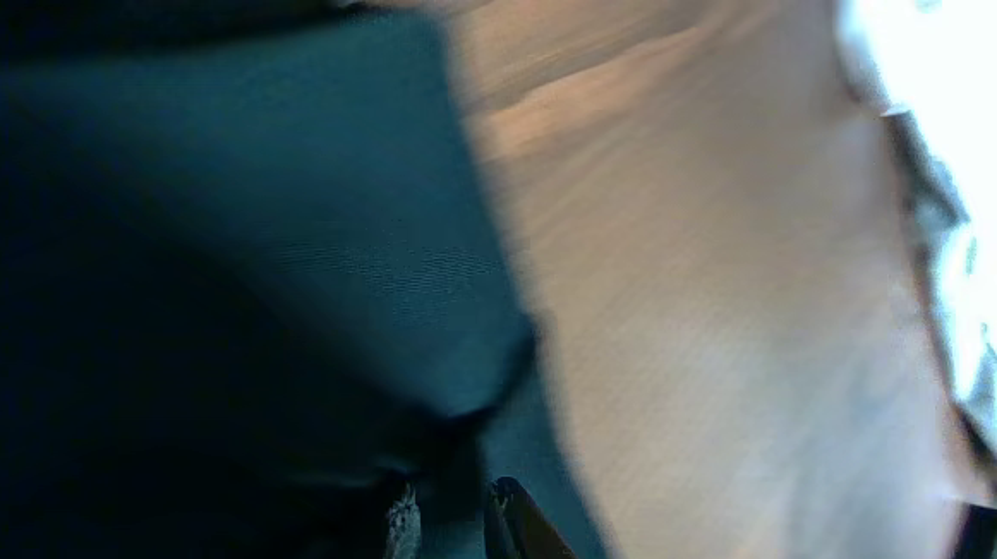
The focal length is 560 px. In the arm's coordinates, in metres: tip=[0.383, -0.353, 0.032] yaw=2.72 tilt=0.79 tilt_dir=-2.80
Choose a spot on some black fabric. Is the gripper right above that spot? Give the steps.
Black fabric: at (217, 336)
Where the gripper would land: (358, 468)
Offset right in the image ≈ -0.031 m
Offset up in the image ≈ 0.029 m
Image right, in the arm's axes = (cos(yaw), sin(yaw)) = (cos(2.72), sin(2.72)) = (-0.912, 0.409)
Image up, in the arm's axes = (-sin(yaw), cos(yaw)) = (-0.409, -0.912)
Move = offset right × image right + offset up × image up = -0.031 × (-0.912, 0.409) + 0.029 × (-0.409, -0.912) = (0.016, -0.039) m
Target = tip + move = (0.383, -0.353) + (0.016, -0.039) = (0.399, -0.392) m
Length of the move = √(0.016² + (-0.039)²) = 0.042 m
Lined up (within 0.02 m)? 0.042 ≥ 0.02, so no
